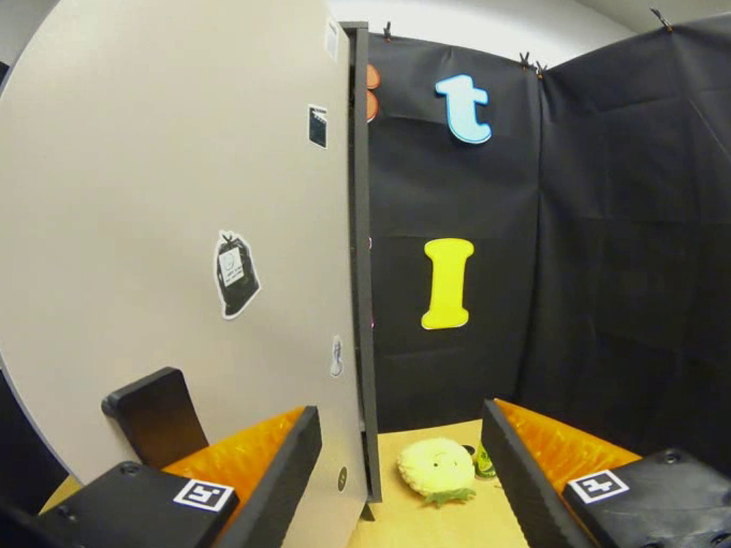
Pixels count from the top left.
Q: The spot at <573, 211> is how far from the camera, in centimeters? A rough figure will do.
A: Roughly 97 cm.
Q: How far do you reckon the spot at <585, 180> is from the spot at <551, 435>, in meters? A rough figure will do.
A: Roughly 1.08 m.
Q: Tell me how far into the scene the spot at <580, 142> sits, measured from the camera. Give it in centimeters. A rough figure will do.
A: Roughly 90 cm.
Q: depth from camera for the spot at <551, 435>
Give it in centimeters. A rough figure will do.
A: Roughly 10 cm.
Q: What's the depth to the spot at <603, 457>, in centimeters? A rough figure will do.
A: Roughly 8 cm.
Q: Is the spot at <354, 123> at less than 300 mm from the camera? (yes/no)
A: No.
